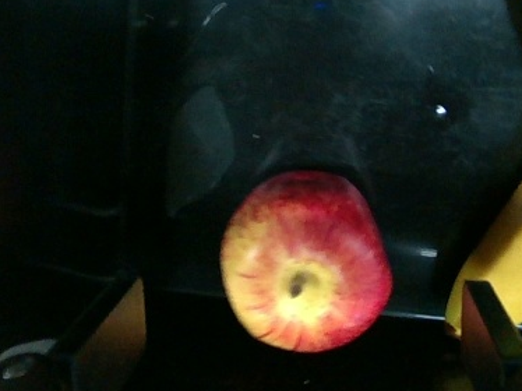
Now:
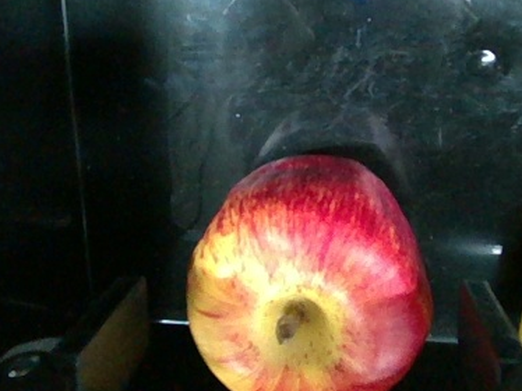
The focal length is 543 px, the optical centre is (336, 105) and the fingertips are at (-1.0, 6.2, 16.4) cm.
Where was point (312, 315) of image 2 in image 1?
[313, 280]
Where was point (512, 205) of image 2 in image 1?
[449, 217]
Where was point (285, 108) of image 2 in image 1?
[290, 134]
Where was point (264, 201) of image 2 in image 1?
[288, 201]
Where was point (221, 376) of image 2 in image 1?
[246, 320]
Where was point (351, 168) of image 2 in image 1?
[342, 182]
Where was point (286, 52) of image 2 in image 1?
[298, 94]
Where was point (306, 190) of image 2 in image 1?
[316, 196]
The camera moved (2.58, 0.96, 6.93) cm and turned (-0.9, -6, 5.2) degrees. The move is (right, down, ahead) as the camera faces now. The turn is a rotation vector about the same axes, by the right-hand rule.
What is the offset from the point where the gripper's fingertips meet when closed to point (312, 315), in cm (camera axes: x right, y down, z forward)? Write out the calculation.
Same point in image 1: (313, 280)
Lens distortion: small
Without the rotation = (313, 280) rotated by (0.9, 6, -5.2) degrees = (385, 270)
Shift in x = 385 - 312 = 73 px
Pixels from centre = 385 - 336 = 49 px
Depth = (focal length × move right - pixels from centre × move ahead) / shift = (543 × 2.58 - 49 × 6.93) / 73 = (1400.94 - 339.57) / 73 = 1061.37 / 73 = 14.5 cm
Right of the camera = (x - centre x) × depth / focal length = (312 - 336) × 14.5 / 543 = -0.6 cm
Down from the camera = (y - centre y) × depth / focal length = (315 - 105) × 14.5 / 543 = 5.6 cm
From the fingertips = (right, down, depth) - fingertips = (-0.6, 5.6, 14.5) - (-1.0, 6.2, 16.4) = (0.4, -0.6, -1.9) cm
Would the fingertips close on that exact spot? yes
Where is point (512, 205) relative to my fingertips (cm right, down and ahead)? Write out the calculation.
Same point in image 1: (449, 217)
Lens distortion: small
Without the rotation = (449, 217) rotated by (0.9, 6, -5.2) degrees = (519, 198)
Shift in x = 519 - 512 = 7 px, too small to triangulate
Estimated depth ≈ 19.5 cm
Right of the camera = (x - centre x) × depth / focal length = (512 - 336) × 19.5 / 543 = 6.3 cm
Down from the camera = (y - centre y) × depth / focal length = (205 - 105) × 19.5 / 543 = 3.6 cm
From the fingertips = (right, down, depth) - fingertips = (6.3, 3.6, 19.5) - (-1.0, 6.2, 16.4) = (7.3, -2.6, 3.1) cm
Would the fingertips close on that exact spot? no
